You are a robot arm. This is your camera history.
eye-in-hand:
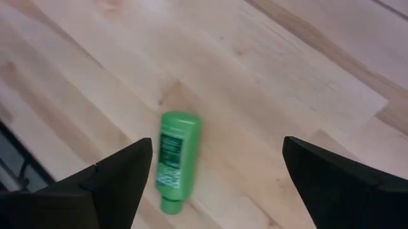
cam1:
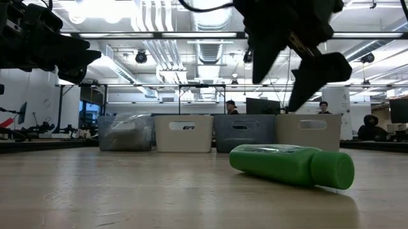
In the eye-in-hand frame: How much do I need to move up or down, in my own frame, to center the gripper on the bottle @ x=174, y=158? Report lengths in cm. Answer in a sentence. Viewed through the wrist-mounted camera, the bottle @ x=174, y=158 is displaced vertically from the gripper's boresight by 4.6 centimeters down.
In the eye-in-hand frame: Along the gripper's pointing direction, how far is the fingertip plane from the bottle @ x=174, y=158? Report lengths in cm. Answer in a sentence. The axial distance from the jaws to the bottle @ x=174, y=158 is 6.3 centimeters.
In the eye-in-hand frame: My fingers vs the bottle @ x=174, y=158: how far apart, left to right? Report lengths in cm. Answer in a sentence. The left/right gap between the gripper fingers and the bottle @ x=174, y=158 measures 3.5 centimeters left.
